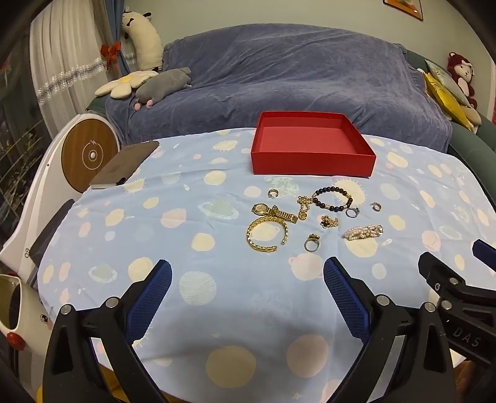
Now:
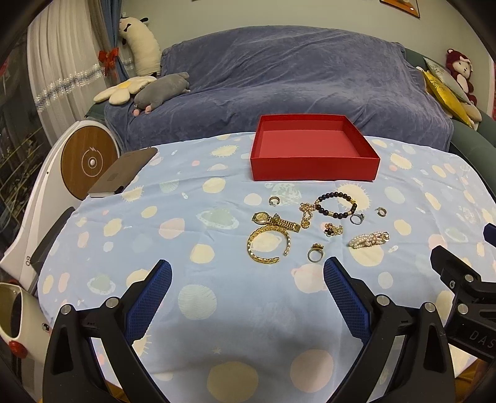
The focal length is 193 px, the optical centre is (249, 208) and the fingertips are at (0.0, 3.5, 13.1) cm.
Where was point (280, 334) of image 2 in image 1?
[277, 319]
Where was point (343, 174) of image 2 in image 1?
[340, 170]
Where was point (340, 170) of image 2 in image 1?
[338, 166]
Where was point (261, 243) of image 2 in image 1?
[260, 232]
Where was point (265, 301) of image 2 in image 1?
[263, 288]
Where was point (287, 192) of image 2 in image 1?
[285, 185]
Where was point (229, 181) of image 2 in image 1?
[230, 174]
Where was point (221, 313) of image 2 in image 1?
[220, 299]
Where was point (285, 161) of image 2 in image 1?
[284, 156]
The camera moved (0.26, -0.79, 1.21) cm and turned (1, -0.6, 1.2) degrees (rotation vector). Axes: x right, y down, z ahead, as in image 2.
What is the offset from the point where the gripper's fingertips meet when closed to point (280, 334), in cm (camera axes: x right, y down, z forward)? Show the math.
Match in image 1: (277, 319)
Lens distortion: too large to triangulate
Depth ≈ 16.8 cm
Right of the camera ≈ 3.2 cm
Down from the camera ≈ 13.1 cm
From the fingertips = (right, down, depth) - fingertips = (3.2, 13.1, 16.8) - (0.0, 3.5, 13.1) = (3.2, 9.6, 3.7) cm
Is that point where the fingertips would close? no
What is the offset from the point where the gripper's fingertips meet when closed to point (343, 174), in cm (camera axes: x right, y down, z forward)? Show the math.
Match in image 1: (340, 170)
Lens distortion: too large to triangulate
Depth ≈ 31.5 cm
Right of the camera ≈ 17.1 cm
Down from the camera ≈ -6.1 cm
From the fingertips = (right, down, depth) - fingertips = (17.1, -6.1, 31.5) - (0.0, 3.5, 13.1) = (17.1, -9.6, 18.4) cm
Is that point where the fingertips would close? no
